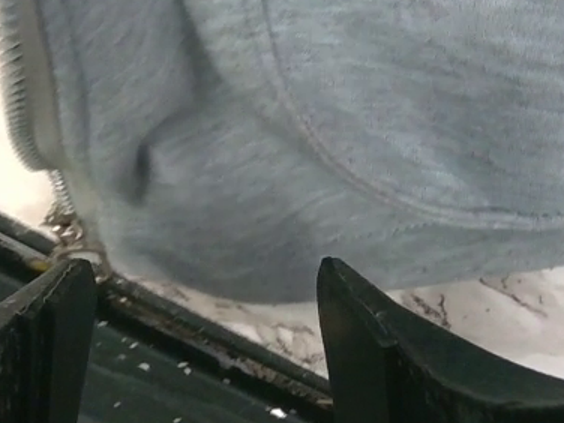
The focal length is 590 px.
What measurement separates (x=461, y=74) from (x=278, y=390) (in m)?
0.126

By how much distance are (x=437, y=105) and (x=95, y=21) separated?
0.069 meters

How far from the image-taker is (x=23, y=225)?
178mm

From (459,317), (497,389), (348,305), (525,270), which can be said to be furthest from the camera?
(459,317)

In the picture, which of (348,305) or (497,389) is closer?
(497,389)

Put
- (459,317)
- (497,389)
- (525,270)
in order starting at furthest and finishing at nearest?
(459,317) > (525,270) > (497,389)

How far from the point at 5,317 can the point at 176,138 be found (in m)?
0.064

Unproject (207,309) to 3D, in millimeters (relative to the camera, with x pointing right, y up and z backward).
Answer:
(-24, -31, -187)

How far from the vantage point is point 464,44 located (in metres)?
0.112

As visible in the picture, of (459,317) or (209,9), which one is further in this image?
(459,317)

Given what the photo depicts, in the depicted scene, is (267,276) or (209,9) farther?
(267,276)

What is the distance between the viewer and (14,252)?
0.605ft

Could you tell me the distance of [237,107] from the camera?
0.146 meters

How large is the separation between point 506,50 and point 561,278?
0.290 feet

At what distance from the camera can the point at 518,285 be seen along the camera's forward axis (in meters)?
0.175

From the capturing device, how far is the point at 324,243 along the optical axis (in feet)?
0.546

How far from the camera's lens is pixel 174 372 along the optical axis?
0.200 metres

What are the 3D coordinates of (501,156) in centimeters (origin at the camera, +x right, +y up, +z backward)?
(4.4, 1.1, -12.2)

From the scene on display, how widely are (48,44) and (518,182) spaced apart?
9.5 cm

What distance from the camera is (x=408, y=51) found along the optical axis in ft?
0.388

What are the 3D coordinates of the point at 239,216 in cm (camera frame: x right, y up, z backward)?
(-1.2, -0.1, -16.3)

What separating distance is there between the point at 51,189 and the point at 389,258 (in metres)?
0.100

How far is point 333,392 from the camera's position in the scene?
13.3 cm
